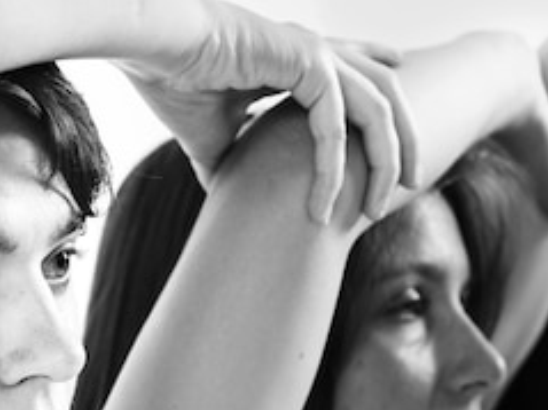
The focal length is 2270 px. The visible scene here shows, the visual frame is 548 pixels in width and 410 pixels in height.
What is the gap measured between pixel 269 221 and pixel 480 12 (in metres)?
1.27

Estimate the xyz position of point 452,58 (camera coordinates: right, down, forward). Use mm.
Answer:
(79, -65, 1002)

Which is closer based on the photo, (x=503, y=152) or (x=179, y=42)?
(x=179, y=42)

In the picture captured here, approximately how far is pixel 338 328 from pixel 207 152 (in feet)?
0.45

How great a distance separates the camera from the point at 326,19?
2043 millimetres

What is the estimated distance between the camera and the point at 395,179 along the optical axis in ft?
2.95

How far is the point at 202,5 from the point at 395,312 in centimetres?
28

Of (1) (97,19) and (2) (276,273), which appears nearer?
(1) (97,19)

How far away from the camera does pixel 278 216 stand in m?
0.89

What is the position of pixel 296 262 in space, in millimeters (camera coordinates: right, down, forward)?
(9, 22, 888)

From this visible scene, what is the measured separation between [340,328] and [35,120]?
31cm

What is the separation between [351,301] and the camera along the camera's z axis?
1010 millimetres

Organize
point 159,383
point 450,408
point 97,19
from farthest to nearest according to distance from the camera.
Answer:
point 450,408 > point 159,383 > point 97,19

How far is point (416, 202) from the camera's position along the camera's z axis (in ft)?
3.36

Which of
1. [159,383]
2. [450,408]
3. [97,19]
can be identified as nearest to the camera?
[97,19]

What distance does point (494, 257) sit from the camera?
3.60 feet

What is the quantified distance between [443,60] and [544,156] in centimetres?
14

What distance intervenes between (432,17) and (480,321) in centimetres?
101

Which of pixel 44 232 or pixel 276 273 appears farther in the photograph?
pixel 276 273

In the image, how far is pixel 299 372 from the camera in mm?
890

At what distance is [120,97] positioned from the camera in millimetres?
1233

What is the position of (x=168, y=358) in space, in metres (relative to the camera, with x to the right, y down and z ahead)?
(-0.04, 0.06, 0.87)

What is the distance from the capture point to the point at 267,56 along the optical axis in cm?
82
